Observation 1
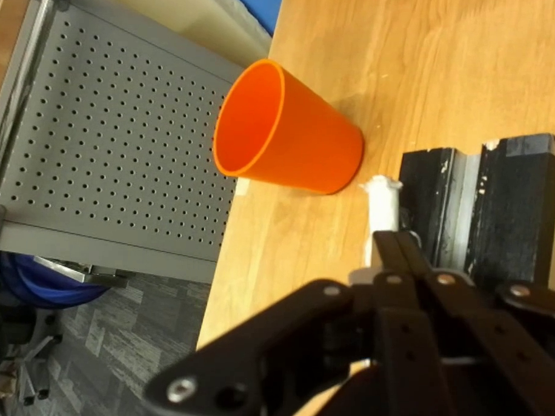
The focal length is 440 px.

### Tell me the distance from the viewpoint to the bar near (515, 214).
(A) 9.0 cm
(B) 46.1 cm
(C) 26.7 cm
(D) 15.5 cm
D

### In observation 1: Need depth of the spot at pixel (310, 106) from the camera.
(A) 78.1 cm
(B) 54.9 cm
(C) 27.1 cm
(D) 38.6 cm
C

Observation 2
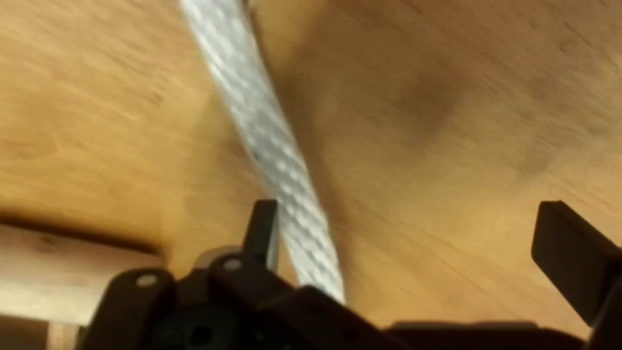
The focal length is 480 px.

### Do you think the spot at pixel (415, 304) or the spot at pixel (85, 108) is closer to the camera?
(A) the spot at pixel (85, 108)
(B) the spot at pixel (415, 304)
A

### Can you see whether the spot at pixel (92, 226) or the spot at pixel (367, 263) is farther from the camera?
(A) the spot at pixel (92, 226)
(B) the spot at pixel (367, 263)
B

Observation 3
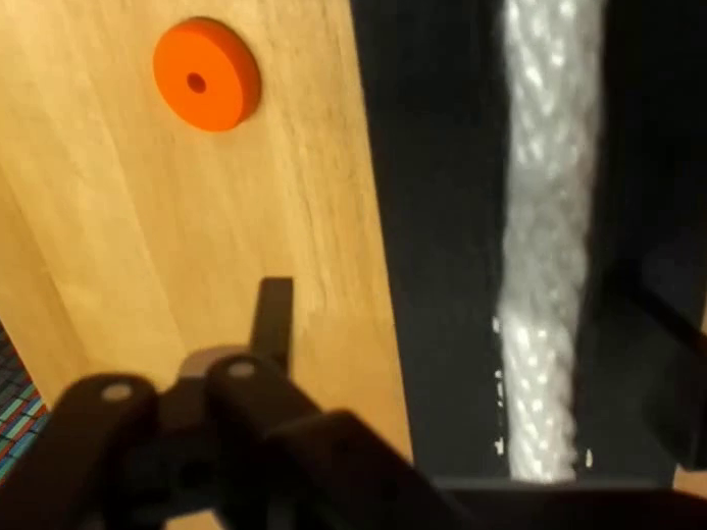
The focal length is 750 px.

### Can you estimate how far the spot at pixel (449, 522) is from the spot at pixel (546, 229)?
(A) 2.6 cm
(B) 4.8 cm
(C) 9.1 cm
C

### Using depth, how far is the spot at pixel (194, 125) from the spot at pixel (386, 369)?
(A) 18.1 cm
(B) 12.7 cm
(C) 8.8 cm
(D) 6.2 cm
B

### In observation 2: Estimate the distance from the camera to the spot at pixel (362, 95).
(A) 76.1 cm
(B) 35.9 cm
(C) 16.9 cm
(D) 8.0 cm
C

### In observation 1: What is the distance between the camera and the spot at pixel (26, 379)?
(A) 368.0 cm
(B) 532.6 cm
A

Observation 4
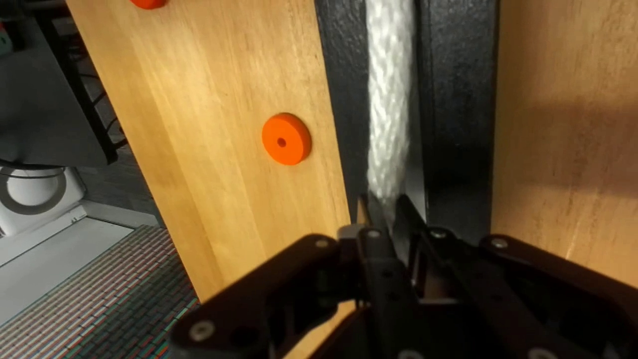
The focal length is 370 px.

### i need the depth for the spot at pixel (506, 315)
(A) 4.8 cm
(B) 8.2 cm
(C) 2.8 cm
B

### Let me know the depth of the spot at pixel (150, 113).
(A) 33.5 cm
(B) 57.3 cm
A

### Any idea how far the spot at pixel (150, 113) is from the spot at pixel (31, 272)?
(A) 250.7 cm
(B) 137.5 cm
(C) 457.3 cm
A

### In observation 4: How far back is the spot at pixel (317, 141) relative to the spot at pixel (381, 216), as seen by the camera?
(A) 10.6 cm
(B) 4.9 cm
A

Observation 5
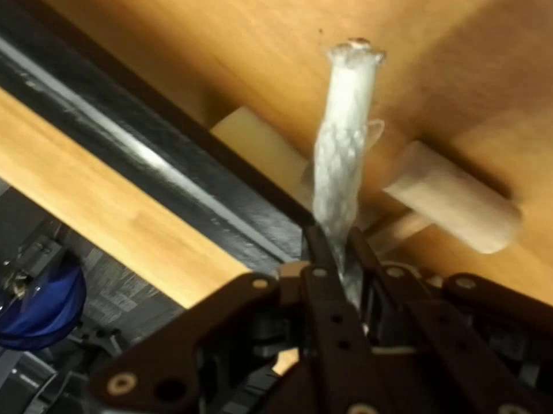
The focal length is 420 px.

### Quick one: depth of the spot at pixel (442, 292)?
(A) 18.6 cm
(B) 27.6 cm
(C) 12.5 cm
C

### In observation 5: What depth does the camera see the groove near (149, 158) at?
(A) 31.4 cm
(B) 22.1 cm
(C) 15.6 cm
B

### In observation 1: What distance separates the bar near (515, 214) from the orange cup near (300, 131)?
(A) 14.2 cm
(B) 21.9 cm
A

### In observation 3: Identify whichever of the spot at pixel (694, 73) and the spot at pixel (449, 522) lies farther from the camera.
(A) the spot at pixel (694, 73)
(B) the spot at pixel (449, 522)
A

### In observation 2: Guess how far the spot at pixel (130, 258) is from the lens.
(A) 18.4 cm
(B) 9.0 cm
A

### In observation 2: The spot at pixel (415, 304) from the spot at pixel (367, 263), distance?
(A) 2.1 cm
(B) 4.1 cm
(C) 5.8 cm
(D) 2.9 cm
B

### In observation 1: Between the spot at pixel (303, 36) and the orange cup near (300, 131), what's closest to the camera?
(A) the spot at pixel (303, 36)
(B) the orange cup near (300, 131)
B

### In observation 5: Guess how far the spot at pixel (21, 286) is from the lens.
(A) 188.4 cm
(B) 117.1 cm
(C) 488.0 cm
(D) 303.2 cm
A

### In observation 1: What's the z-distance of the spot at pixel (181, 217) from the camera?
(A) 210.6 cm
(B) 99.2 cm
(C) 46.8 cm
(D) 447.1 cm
B

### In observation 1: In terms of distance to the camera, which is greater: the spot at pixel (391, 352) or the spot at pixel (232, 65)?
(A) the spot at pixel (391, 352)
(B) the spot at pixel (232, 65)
B

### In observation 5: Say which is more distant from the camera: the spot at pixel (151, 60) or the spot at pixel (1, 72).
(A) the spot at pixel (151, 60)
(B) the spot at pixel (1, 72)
A

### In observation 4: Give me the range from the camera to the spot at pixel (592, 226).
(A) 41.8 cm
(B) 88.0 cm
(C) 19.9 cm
C

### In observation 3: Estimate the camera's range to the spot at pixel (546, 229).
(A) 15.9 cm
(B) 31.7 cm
A

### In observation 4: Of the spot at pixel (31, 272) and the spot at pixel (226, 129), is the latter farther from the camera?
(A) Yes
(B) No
B

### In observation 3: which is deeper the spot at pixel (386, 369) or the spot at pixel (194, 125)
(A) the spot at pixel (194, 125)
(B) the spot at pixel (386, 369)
B

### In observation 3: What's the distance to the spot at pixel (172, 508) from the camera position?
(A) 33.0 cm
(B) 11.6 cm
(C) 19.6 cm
B

